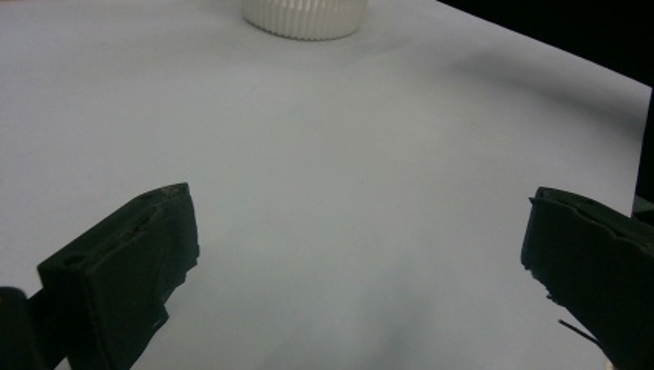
(1) Let me know the depth of the spot at pixel (486, 185). Roughly is fine.
Solution: Roughly 0.23 m.
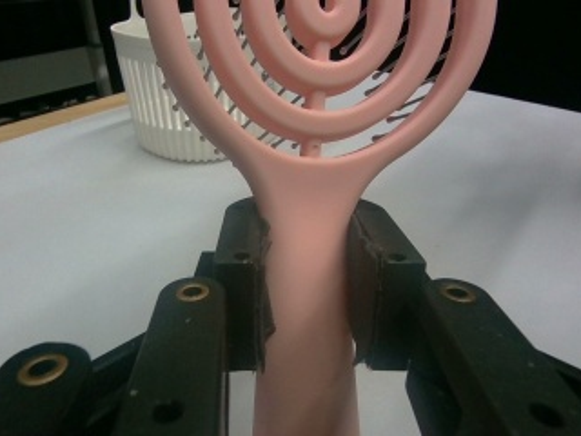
(2) Let me know the depth of the spot at pixel (169, 173). Roughly is fine.
Solution: Roughly 0.32 m.
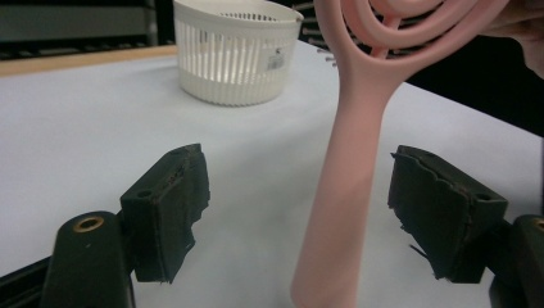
(3) Let me know the depth of the spot at pixel (105, 121). Roughly is fine.
Solution: Roughly 0.27 m.
